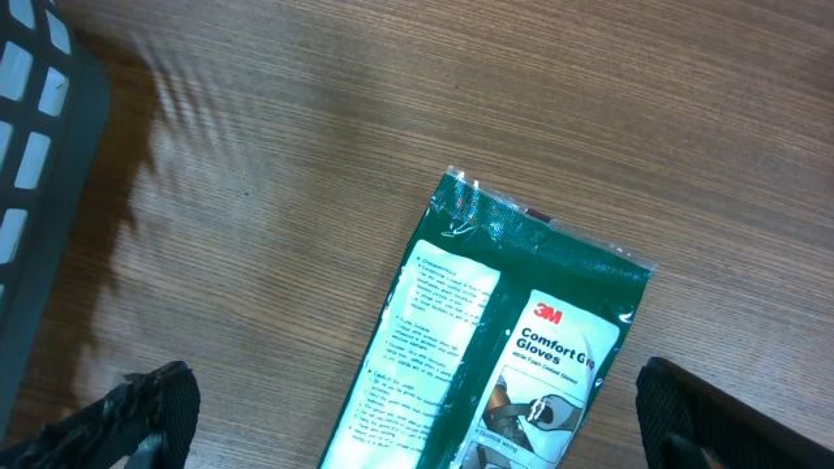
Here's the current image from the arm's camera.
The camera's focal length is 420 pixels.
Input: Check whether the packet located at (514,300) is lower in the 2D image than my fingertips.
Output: no
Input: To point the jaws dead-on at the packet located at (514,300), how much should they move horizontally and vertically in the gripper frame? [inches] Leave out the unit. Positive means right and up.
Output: (+2.2, -2.6)
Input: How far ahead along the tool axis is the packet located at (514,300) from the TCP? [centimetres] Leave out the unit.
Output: 13.0
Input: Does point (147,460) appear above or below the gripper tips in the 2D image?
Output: below
